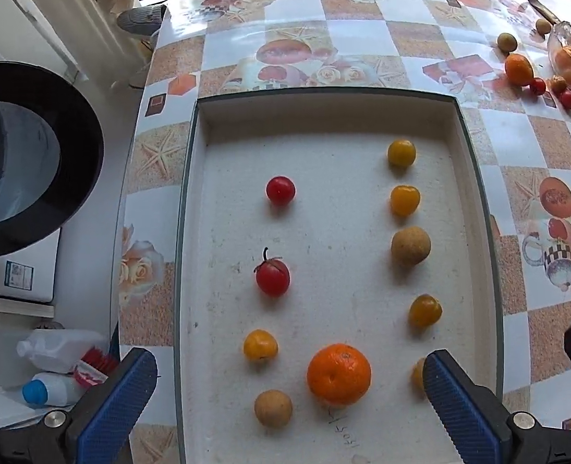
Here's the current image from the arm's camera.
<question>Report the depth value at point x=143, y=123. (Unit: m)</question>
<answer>0.275 metres</answer>
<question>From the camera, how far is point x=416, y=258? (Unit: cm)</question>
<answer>19.5 centimetres</answer>
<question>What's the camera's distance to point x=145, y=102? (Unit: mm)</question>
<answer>283 millimetres</answer>
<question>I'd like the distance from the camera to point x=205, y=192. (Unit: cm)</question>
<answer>24.4 centimetres</answer>
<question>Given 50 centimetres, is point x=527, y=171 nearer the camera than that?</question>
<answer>yes</answer>
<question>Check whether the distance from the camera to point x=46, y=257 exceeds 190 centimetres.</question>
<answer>no</answer>
